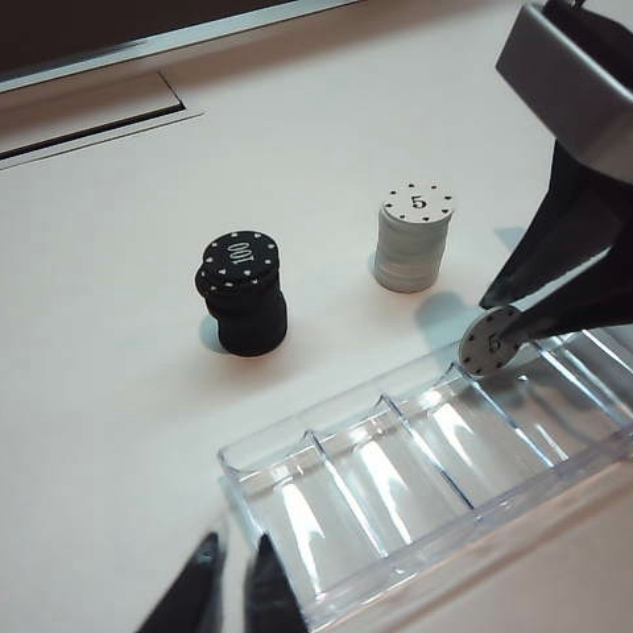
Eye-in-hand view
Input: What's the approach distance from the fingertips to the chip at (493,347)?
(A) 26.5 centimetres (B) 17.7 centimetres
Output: B
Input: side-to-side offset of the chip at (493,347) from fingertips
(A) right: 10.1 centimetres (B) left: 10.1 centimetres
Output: A
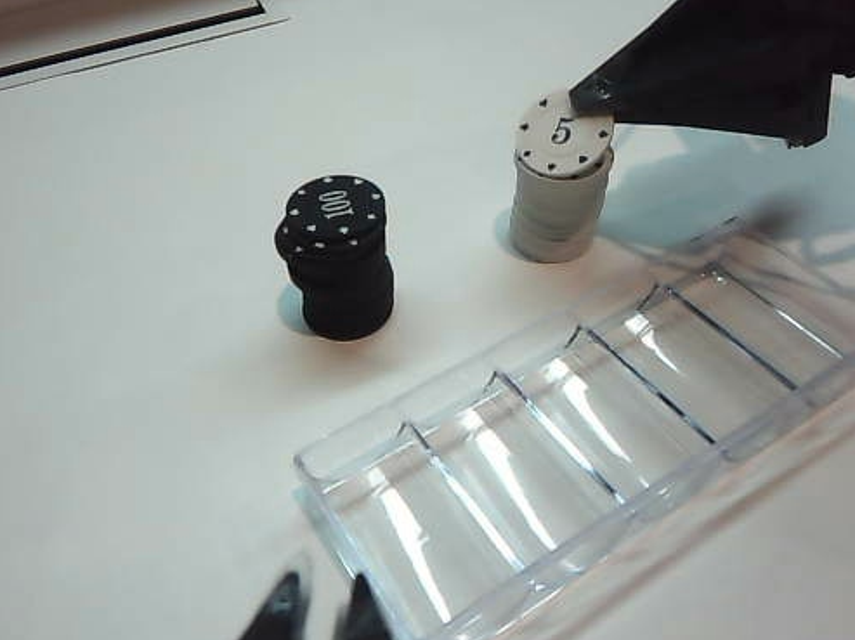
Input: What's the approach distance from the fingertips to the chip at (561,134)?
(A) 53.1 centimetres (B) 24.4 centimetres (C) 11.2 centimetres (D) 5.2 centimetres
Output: B
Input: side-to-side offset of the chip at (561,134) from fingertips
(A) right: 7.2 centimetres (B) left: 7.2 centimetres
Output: A
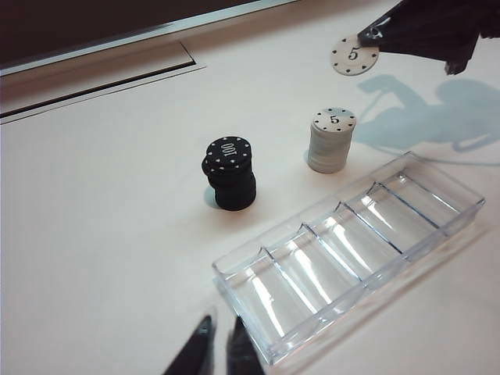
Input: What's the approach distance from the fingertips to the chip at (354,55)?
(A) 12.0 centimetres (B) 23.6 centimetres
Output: B
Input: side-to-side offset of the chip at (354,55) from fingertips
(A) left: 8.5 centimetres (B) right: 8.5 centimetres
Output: B
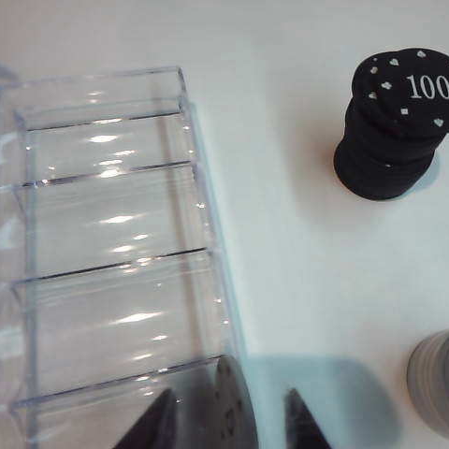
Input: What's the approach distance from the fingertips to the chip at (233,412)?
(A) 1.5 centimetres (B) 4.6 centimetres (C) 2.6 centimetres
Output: A
